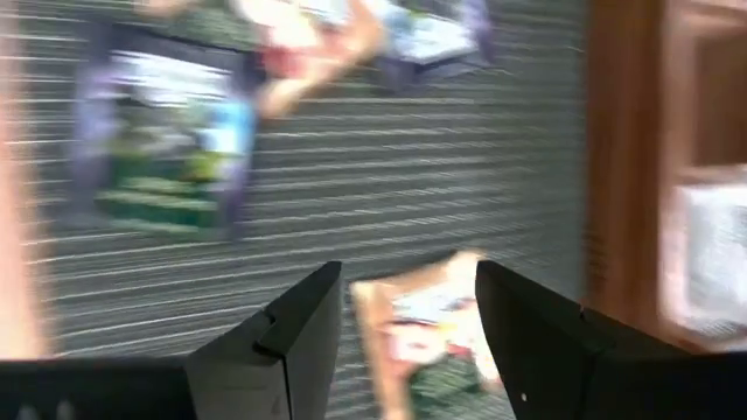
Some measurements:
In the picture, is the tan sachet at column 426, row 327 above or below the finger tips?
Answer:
below
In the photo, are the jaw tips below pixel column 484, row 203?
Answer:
yes
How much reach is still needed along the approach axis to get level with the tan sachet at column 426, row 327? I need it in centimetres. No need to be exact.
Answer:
6
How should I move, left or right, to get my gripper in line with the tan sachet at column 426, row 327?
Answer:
right
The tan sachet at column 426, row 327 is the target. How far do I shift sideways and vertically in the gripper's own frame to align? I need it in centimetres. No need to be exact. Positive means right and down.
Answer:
[1, 6]
